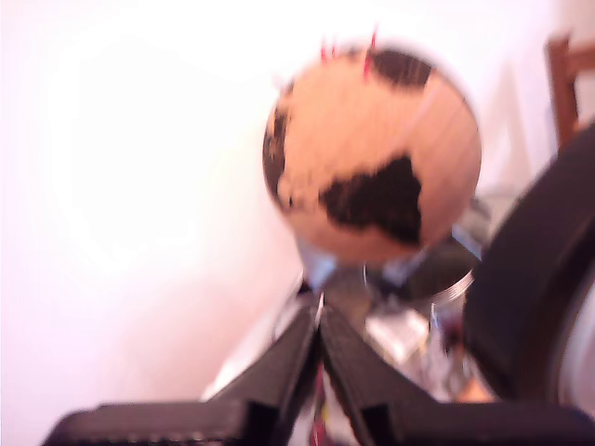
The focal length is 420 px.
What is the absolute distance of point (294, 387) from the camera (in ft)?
0.29

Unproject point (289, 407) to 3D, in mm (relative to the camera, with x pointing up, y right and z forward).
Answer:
(-37, -2, 83)

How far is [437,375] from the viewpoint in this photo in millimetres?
506

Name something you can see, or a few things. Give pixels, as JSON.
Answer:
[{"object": "lid", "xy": [525, 288]}]

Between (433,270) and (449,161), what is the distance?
21.5cm

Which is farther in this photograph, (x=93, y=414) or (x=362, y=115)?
(x=362, y=115)

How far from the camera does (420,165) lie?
15.02 inches

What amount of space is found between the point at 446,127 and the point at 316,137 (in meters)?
0.12

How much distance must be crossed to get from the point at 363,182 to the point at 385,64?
0.11 m

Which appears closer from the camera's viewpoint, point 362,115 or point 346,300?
point 362,115

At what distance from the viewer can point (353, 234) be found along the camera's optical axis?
426 millimetres

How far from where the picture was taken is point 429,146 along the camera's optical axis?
1.238 feet

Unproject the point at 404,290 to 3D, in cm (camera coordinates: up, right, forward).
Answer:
(-9.1, 13.7, 55.6)

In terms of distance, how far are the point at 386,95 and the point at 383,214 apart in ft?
0.36

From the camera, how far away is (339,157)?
38.5cm

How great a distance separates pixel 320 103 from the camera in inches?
15.36

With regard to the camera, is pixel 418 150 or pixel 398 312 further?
pixel 398 312

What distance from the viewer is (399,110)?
1.224 ft
